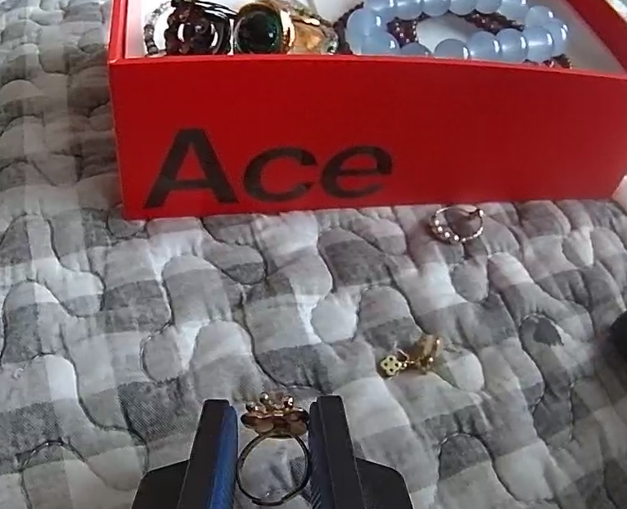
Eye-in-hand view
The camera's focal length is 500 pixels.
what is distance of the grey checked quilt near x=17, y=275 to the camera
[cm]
15.4

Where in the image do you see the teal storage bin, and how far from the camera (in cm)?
No teal storage bin visible.

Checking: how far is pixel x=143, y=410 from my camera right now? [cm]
13.6

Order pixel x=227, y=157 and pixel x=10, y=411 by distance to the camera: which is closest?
pixel x=10, y=411

